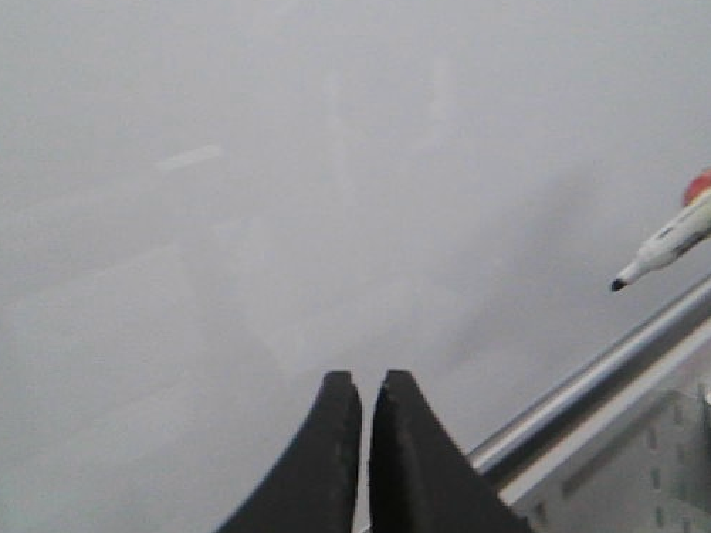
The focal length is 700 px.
The range from the camera to the spot at pixel (507, 340) is 0.442 meters.
The scene depth at the spot at pixel (403, 54) is 0.348 meters.
The depth of the spot at pixel (447, 281) is 0.400 meters.
Measured from the camera, the farther of the spot at pixel (671, 51) and the spot at pixel (135, 478) is the spot at pixel (671, 51).
Of the spot at pixel (193, 281) and the spot at pixel (637, 406), the camera is farther from the spot at pixel (637, 406).
